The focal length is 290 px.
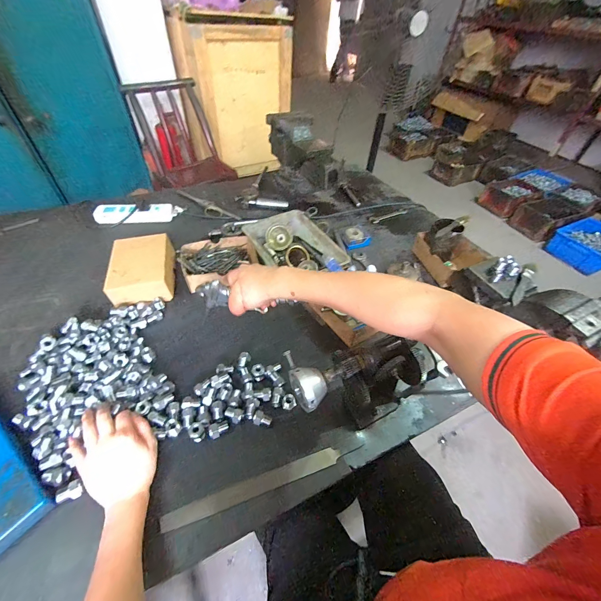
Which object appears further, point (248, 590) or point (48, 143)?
point (48, 143)

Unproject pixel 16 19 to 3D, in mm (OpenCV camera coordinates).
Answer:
(-1398, -1382, 1416)

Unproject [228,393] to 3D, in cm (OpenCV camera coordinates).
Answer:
(-12.2, 15.9, 48.9)

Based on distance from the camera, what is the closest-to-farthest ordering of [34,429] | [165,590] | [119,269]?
1. [34,429]
2. [119,269]
3. [165,590]

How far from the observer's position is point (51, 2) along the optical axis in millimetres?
1440

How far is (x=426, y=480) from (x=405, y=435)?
0.119 m

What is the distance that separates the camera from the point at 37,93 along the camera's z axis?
1603 millimetres

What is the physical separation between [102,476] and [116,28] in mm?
2281

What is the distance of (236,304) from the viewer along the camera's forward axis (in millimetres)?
424

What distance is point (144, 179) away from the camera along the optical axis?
2116 millimetres

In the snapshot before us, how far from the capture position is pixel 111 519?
0.356m

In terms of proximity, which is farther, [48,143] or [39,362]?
[48,143]

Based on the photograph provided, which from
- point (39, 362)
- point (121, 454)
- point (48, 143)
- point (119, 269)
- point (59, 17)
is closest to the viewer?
point (121, 454)

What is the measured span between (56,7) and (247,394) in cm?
224.4

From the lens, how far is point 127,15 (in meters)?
1.595

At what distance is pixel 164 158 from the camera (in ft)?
5.625

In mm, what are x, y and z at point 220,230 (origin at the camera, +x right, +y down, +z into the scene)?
(-221, -194, 800)

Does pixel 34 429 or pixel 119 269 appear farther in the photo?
pixel 119 269

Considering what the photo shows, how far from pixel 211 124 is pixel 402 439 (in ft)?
6.762

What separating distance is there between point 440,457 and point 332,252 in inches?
33.88

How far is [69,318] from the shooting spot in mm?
561

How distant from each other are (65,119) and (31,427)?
2.081 meters

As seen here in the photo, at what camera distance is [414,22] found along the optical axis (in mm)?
969
